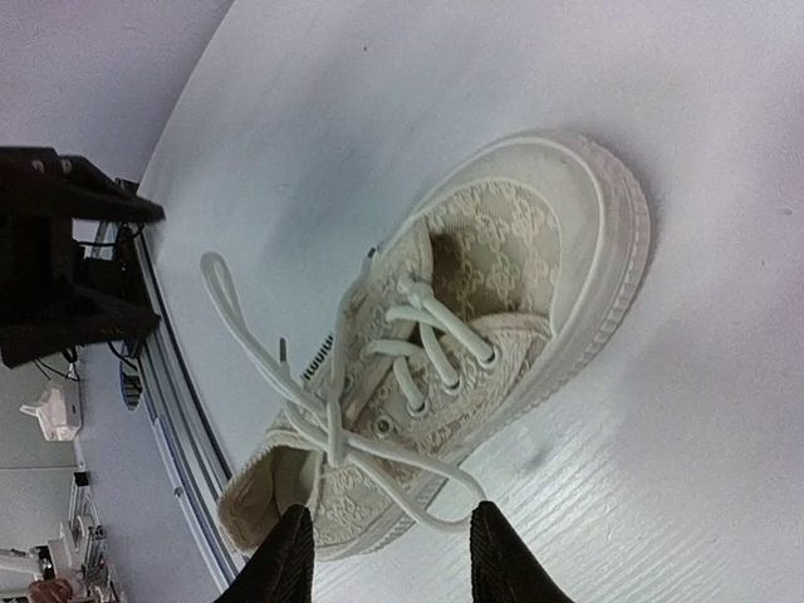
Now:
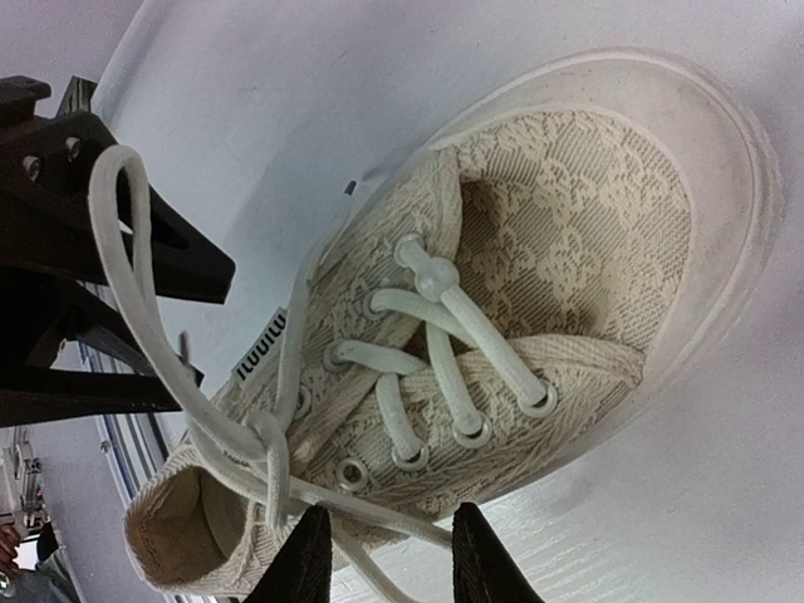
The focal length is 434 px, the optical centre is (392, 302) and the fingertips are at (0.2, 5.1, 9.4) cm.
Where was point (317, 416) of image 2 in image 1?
[358, 388]
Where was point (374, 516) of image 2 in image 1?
[400, 454]
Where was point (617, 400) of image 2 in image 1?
[538, 351]
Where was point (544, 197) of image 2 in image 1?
[483, 238]
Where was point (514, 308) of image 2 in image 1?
[475, 310]
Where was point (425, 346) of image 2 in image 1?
[419, 336]
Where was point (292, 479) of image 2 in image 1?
[344, 430]
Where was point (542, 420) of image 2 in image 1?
[493, 369]
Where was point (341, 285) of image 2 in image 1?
[366, 311]
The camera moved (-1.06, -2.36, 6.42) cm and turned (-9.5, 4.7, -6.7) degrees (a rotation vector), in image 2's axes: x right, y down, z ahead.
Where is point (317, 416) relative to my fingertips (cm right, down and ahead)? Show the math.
Match in image 1: (358, 388)
Lens distortion: small
Without the rotation = (358, 388) rotated by (9.5, -4.7, 6.7) degrees = (317, 309)
Shift in y = 309 - 416 = -107 px
Pixels from centre = 309 - 302 = 7 px
Depth = (focal length × move down - pixels from centre × move ahead) / shift = (434 × (-2.36) - 7 × 6.42) / (-107) = (-1024.24 - 44.94) / (-107) = -1069.18 / (-107) = 10.0 cm
Right of the camera = (x - centre x) × depth / focal length = (317 - 392) × 10.0 / 434 = -1.7 cm
Down from the camera = (y - centre y) × depth / focal length = (416 - 302) × 10.0 / 434 = 2.6 cm
Offset = (right, down, depth) - fingertips = (-1.7, 2.6, 10.0) - (0.2, 5.1, 9.4) = (-1.9, -2.5, 0.6) cm
Would closing now pinch that exact spot? no
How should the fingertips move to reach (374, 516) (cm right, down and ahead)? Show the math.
Match in image 1: (400, 454)
Lens distortion: significant, but it mostly cancels in the depth
Without the rotation = (400, 454) rotated by (9.5, -4.7, 6.7) degrees = (352, 375)
Shift in y = 375 - 516 = -141 px
Pixels from centre = 375 - 302 = 73 px
Depth = (focal length × move down - pixels from centre × move ahead) / shift = (434 × (-2.36) - 73 × 6.42) / (-141) = (-1024.24 - 468.66) / (-141) = -1492.9 / (-141) = 10.6 cm
Right of the camera ≈ -0.5 cm
Down from the camera ≈ 5.7 cm
Offset = (right, down, depth) - fingertips = (-0.5, 5.7, 10.6) - (0.2, 5.1, 9.4) = (-0.7, 0.6, 1.2) cm
Would closing now pinch that exact spot? maybe
